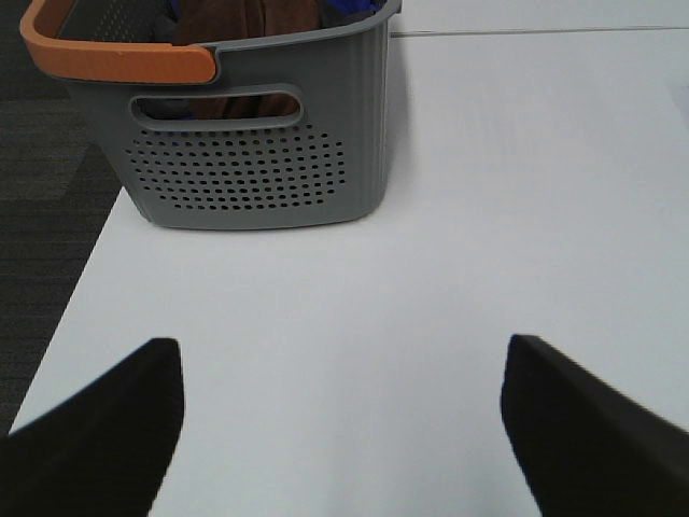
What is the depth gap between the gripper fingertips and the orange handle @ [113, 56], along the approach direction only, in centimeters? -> 24.0 centimeters
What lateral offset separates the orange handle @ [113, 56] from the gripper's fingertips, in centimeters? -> 13.4 centimeters to the left
